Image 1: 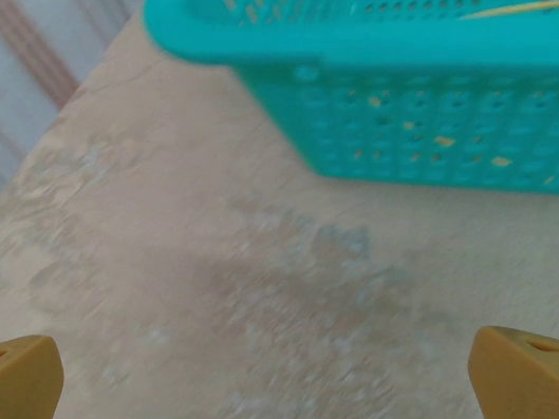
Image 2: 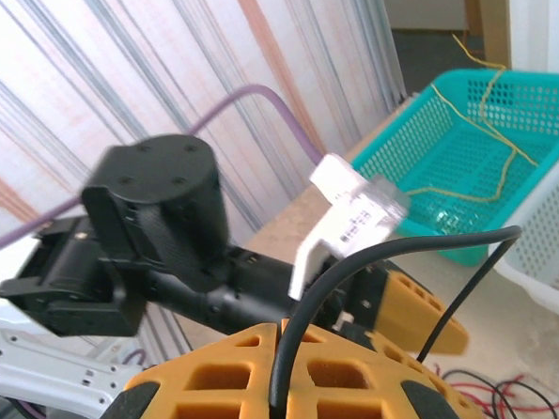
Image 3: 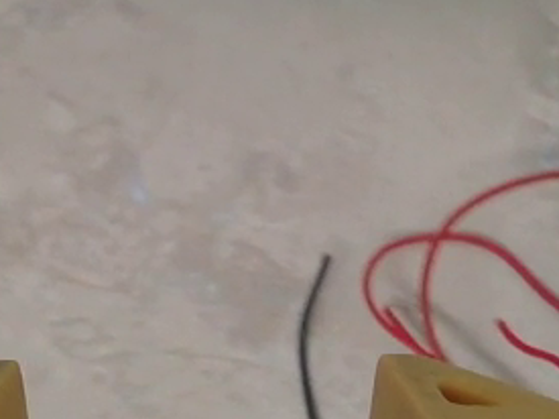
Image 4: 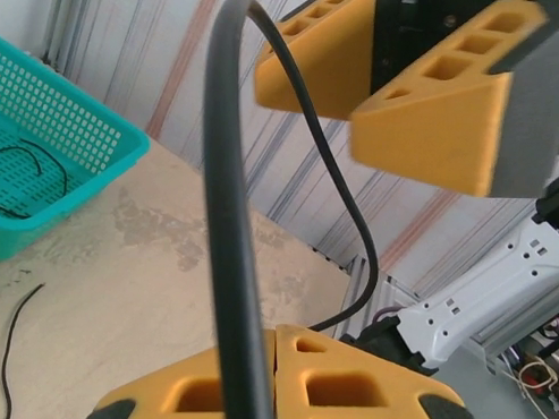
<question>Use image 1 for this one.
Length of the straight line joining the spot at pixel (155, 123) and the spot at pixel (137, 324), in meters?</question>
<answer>Approximately 0.128 meters.</answer>
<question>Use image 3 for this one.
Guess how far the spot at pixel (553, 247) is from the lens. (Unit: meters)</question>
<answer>0.315 meters, roughly.</answer>
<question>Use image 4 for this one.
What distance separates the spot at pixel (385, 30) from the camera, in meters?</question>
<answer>Depth: 0.179 meters.</answer>
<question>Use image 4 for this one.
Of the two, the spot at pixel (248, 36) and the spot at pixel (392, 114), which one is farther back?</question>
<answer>The spot at pixel (248, 36) is more distant.</answer>
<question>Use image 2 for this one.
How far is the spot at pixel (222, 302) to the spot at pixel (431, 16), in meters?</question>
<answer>They're about 2.937 meters apart.</answer>
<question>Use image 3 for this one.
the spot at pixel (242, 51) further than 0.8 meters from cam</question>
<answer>no</answer>
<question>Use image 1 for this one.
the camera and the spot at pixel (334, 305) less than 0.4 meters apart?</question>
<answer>yes</answer>
